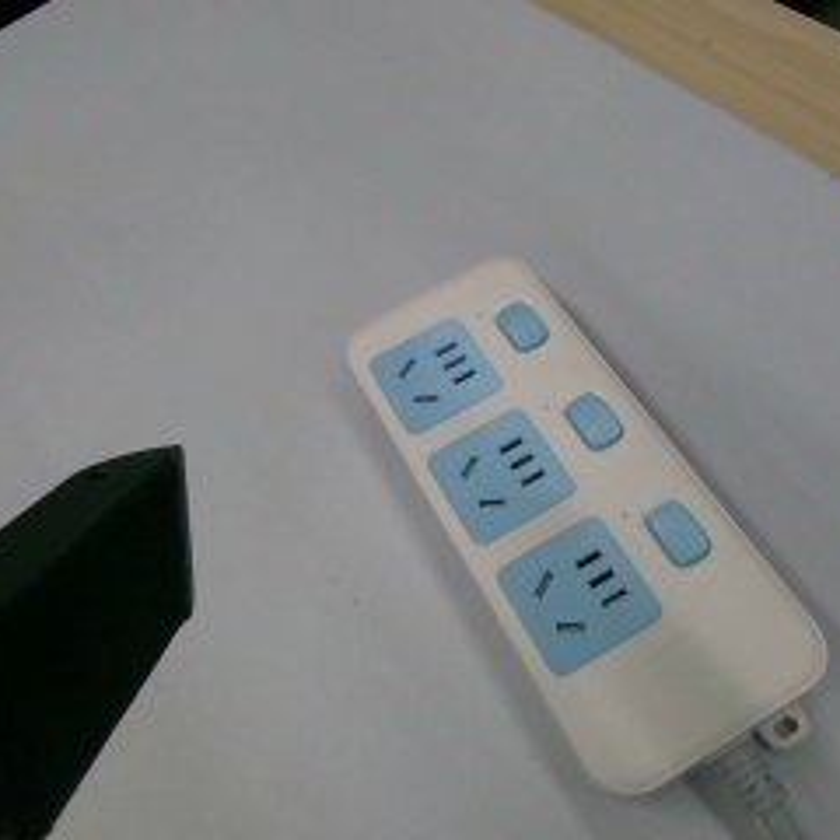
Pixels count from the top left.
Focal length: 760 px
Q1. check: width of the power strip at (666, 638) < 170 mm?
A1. yes

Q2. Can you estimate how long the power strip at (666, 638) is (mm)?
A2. 163 mm

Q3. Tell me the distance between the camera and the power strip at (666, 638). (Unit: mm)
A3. 198 mm

